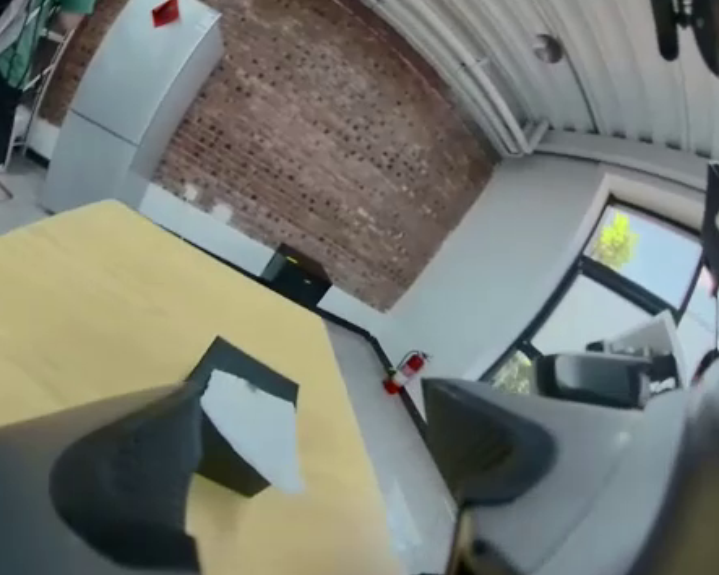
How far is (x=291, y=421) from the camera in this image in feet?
0.708

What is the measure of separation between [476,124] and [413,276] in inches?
64.89

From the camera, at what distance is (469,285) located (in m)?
2.162

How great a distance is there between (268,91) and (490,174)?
7.422 ft

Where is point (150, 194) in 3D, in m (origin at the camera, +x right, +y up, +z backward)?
(-1.523, 0.673, -1.315)

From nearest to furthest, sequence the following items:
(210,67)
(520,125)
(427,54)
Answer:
(210,67) < (427,54) < (520,125)

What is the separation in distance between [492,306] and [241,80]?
255.3 centimetres

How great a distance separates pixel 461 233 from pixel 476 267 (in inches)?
17.09

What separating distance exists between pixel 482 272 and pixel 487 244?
27.2 cm

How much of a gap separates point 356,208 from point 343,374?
135.4cm

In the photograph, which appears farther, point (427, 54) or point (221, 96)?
point (427, 54)

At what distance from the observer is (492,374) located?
1.924 metres

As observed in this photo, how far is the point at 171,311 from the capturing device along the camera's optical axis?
0.288 m

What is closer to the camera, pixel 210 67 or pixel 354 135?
pixel 210 67

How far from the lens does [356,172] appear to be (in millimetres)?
1851

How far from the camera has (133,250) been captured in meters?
0.307

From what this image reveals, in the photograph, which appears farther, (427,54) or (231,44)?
(427,54)

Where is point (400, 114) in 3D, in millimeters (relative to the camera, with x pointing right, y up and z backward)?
(378, 1392, -1733)

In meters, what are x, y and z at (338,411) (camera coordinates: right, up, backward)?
(-0.030, -0.206, -0.387)

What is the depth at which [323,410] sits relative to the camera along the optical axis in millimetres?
367

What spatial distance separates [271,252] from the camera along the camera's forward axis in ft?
6.268

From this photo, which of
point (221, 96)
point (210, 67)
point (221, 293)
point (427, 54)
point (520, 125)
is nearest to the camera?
point (221, 293)

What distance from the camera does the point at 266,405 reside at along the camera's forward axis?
211mm
